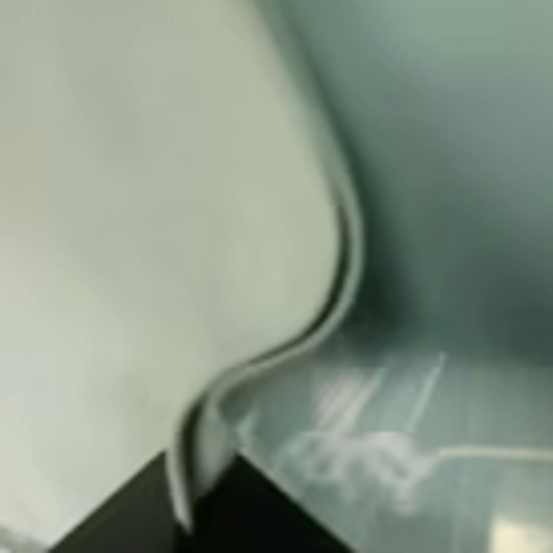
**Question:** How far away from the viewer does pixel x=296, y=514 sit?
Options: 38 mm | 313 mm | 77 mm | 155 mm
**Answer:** 155 mm

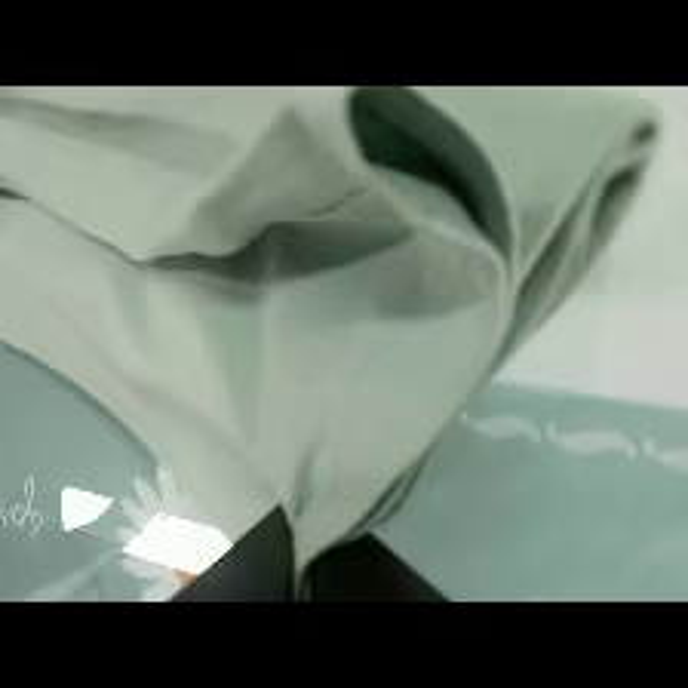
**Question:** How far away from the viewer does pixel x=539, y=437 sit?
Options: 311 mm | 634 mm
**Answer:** 311 mm

